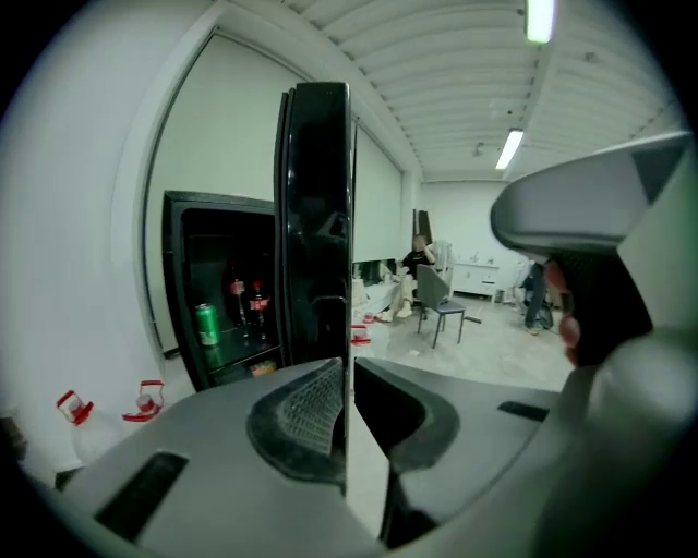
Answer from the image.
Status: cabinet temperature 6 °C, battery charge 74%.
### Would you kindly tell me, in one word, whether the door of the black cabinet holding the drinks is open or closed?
Open

### Range to point (423, 256), in m? No need to be exact.
roughly 2.4 m

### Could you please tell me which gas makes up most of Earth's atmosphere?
Nitrogen

### Does the gap between the lens and the green can seen at (206, 326) exceed 0.83 m?
nope

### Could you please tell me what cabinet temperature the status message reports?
The reported cabinet temperature is 6 °C.

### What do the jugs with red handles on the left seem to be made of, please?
They seem to be made of plastic.

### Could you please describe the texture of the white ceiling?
The ceiling has a ribbed texture with parallel raised lines.

### Tell me the distance between the camera and point (203, 257). Use m. No need to be exact.
roughly 0.5 m

### Distance of point (203, 257) relative to point (434, 258), in m? No need to be exact.
roughly 2.6 m

